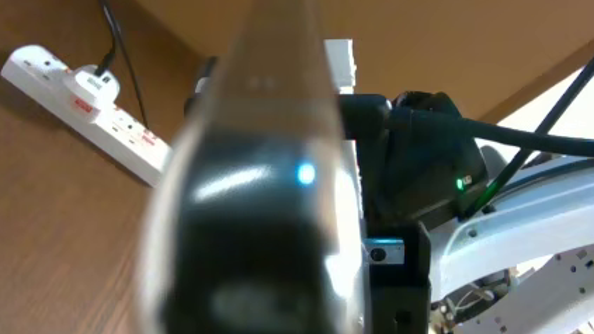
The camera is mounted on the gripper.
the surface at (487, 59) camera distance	0.787 m
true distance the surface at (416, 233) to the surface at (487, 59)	0.697 m
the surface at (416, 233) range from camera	0.183 m
